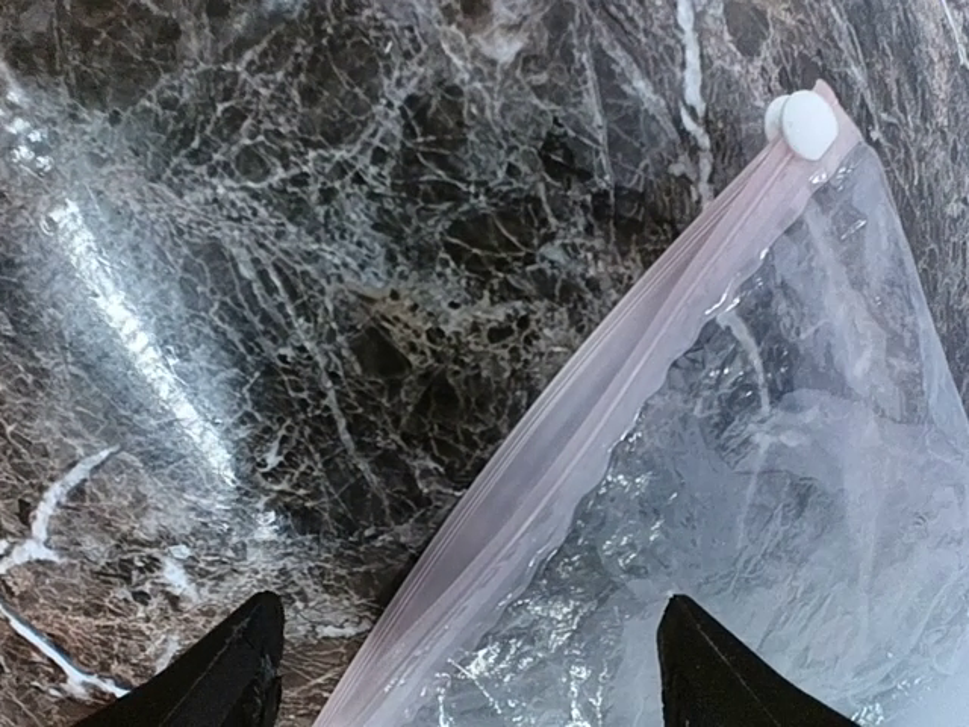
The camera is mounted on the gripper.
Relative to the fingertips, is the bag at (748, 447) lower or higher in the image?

higher

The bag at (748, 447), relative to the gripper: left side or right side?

right

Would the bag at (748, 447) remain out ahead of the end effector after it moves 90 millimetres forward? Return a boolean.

false

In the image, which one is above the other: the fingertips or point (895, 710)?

the fingertips

